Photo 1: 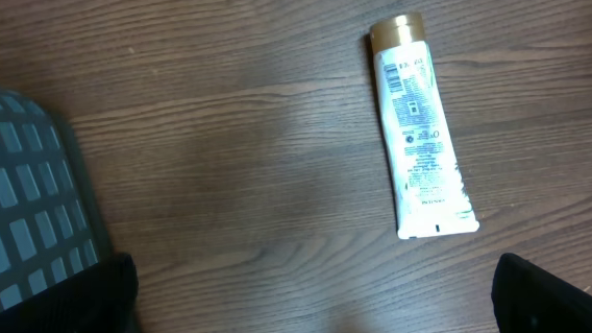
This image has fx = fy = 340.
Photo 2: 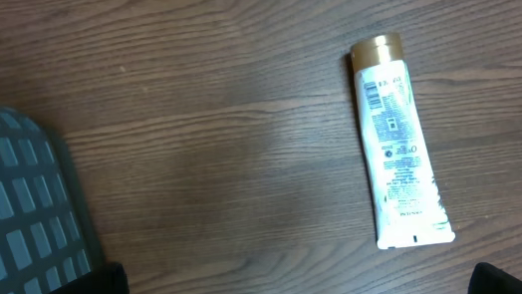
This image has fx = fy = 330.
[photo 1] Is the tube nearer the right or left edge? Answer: right
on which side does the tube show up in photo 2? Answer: right
